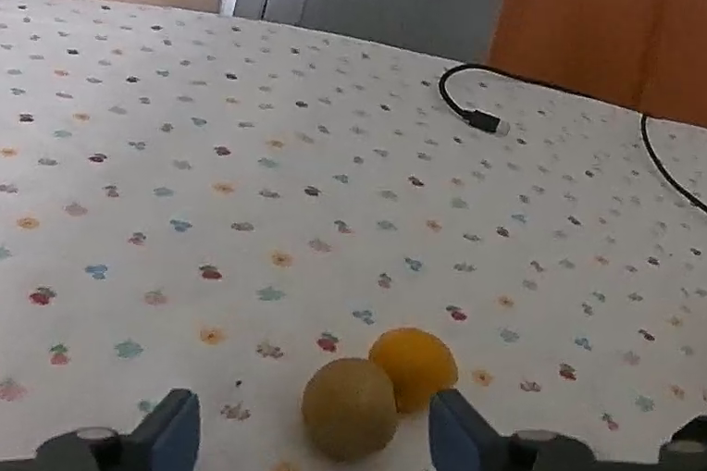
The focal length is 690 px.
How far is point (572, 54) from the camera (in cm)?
66.9
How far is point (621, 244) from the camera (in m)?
0.327
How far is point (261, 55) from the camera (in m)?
0.405
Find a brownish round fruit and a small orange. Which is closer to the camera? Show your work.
Brownish round fruit: at (349, 409), depth ≈ 16.8 cm
Small orange: at (420, 367), depth ≈ 18.9 cm
Compare the depths: 16.8 < 18.9
Answer: brownish round fruit
